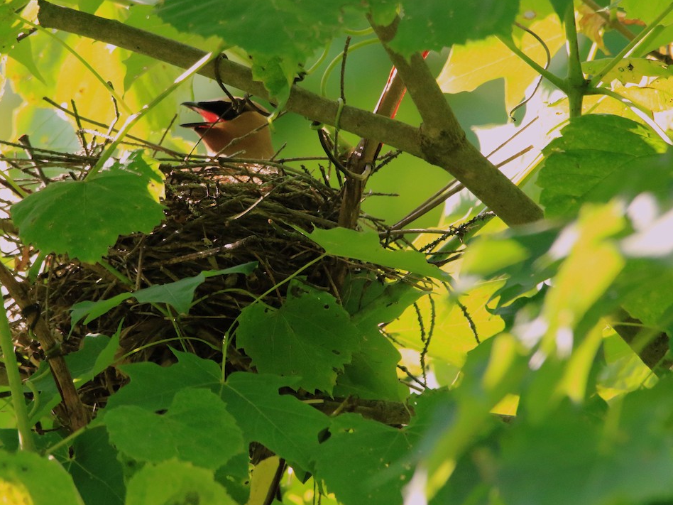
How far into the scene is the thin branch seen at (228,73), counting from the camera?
49.1 cm.
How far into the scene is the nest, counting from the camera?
56.8 cm.
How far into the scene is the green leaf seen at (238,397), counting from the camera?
44.6 cm.
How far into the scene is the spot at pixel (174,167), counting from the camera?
59.5 cm.
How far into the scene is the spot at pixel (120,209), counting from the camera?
47.2 cm.
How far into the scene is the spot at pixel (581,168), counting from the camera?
43.7 cm.
